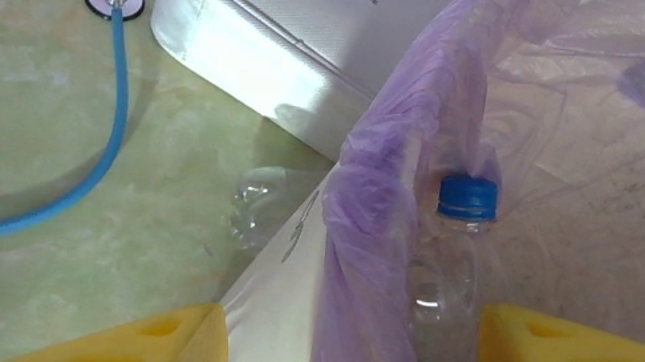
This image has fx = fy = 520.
<question>Sorting detections by x ascending, would the blue cap at x=467, y=199 come before or after an object sitting exactly at the image centre?</question>
<answer>After</answer>
<question>Working up from the photo's lower edge, would the blue cap at x=467, y=199 be met sooner than the blue-capped bottle at x=443, y=267?</question>
<answer>No</answer>
<question>If you ran np.fliplr on the photo, which side would the blue cap at x=467, y=199 appear on, left or right?</question>
<answer>Left</answer>
